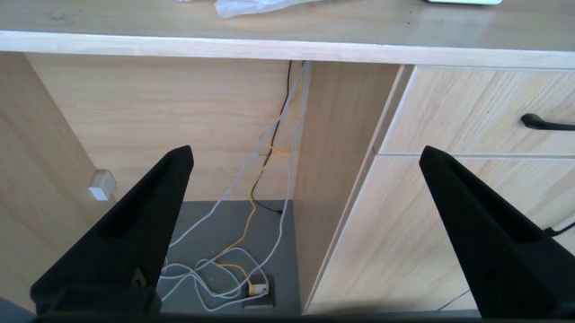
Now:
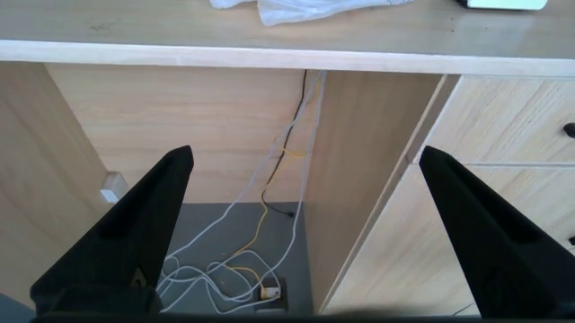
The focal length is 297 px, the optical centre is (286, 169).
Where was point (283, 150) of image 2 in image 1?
[270, 147]
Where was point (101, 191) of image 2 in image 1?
[89, 189]
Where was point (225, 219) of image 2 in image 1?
[215, 217]
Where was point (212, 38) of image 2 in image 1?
[170, 29]
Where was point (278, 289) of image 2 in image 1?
[266, 285]
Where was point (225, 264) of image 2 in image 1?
[214, 261]
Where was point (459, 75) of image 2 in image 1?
[413, 65]
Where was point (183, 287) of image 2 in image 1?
[172, 284]
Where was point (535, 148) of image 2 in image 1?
[499, 139]
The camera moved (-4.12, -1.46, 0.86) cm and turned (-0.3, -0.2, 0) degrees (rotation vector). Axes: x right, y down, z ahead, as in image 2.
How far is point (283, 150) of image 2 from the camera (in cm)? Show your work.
In image 1: (270, 147)
Lens distortion: small
With the camera's turn undone = (270, 147) rotated by (0.3, 0.2, 0) degrees = (271, 145)
Parallax in x = 271 - 283 = -12 px
Pixels from centre = 271 - 286 = -15 px
Depth = (focal length · move right - pixels from centre · move ahead) / parallax = (297 · (-4.12) - (-15) · 0.86) / (-12) = (-1223.64 - (-12.9)) / (-12) = -1210.74 / (-12) = 100.9 cm
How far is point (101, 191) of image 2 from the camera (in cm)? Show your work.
In image 1: (89, 189)
Lens distortion: small
With the camera's turn undone = (89, 189) rotated by (0.3, 0.2, 0) degrees = (91, 187)
Parallax in x = 91 - 101 = -10 px
Pixels from centre = 91 - 286 = -195 px
Depth = (focal length · move right - pixels from centre · move ahead) / parallax = (297 · (-4.12) - (-195) · 0.86) / (-10) = (-1223.64 - (-167.7)) / (-10) = -1055.94 / (-10) = 105.6 cm
